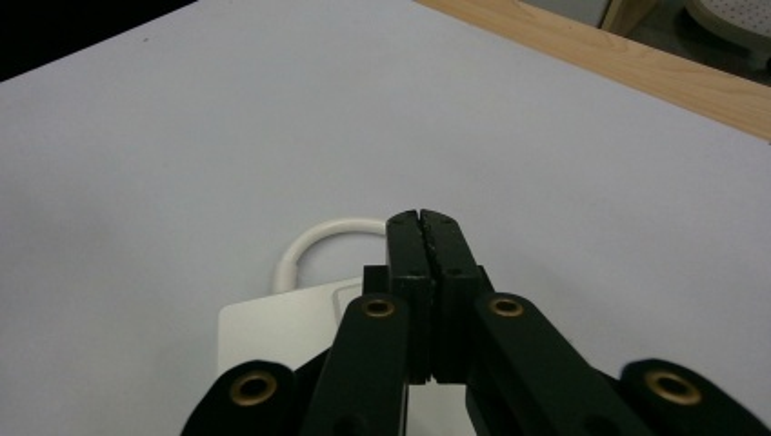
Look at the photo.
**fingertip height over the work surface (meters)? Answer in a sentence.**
The drop is 0.062 meters.

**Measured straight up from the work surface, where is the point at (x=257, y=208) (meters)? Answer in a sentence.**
It's 0.000 meters up.

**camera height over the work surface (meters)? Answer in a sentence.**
It's 0.157 meters up.

